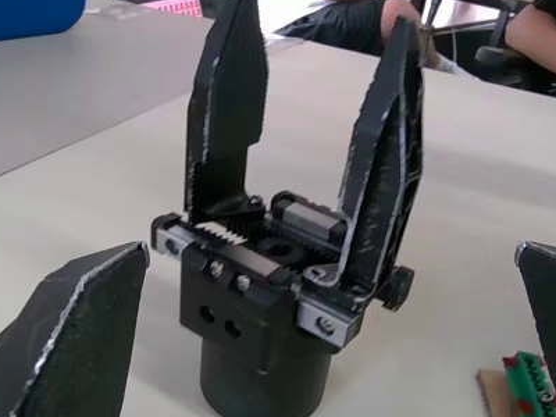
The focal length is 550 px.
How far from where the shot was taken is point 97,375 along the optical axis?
77 mm

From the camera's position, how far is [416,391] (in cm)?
20.9

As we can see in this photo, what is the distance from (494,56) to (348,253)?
1.032m

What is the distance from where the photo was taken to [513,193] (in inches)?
15.28

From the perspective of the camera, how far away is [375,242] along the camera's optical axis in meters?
0.144

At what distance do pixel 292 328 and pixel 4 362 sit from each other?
102 millimetres

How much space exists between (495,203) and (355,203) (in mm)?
263

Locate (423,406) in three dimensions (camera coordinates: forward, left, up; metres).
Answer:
(0.203, -0.055, -0.075)

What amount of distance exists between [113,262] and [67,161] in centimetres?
27.8

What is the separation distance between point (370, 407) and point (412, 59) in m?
0.128

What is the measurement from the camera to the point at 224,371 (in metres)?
0.176

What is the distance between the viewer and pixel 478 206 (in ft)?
1.191

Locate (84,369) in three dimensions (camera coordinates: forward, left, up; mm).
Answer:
(72, 26, -21)

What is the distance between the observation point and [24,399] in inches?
2.33

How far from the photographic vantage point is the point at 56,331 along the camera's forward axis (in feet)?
0.221

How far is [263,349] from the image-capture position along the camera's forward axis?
0.157 meters

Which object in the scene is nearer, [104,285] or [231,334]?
[104,285]

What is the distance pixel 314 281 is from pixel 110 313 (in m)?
0.078

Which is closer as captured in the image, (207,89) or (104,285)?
(104,285)

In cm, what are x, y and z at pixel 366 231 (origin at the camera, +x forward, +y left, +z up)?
(14.4, -2.3, -0.6)
